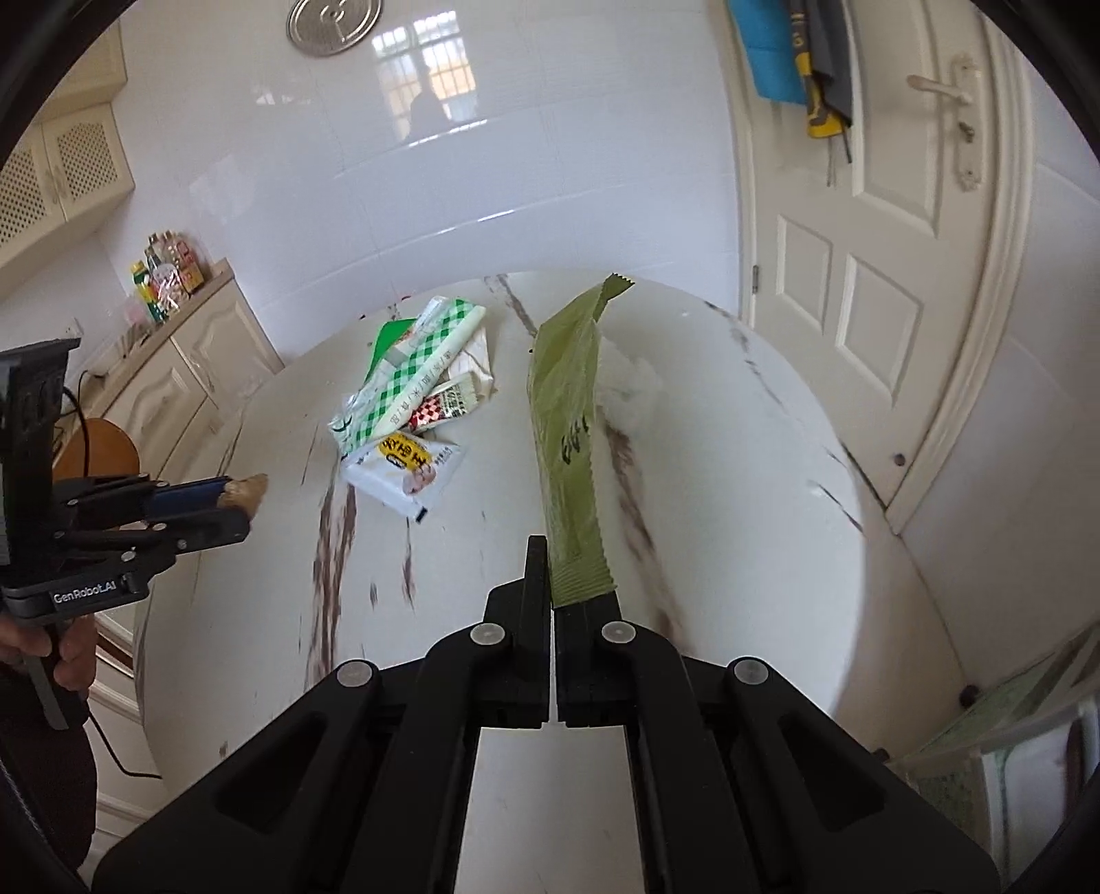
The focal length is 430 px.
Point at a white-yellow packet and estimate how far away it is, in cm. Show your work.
Pixel: (403, 470)
Endpoints: (379, 501), (415, 436)
Size in the image = √((415 - 379)² + (501 - 436)²) = 74 px
Actual size ≈ 4.5 cm
Depth = focal length × actual size / size in the image = 430 × 4.5 / 74 = 26.1 cm
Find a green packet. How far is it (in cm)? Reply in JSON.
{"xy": [578, 520], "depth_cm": 10.1}
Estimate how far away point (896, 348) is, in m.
0.679
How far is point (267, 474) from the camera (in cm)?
29.3
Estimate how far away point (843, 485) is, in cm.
17.8
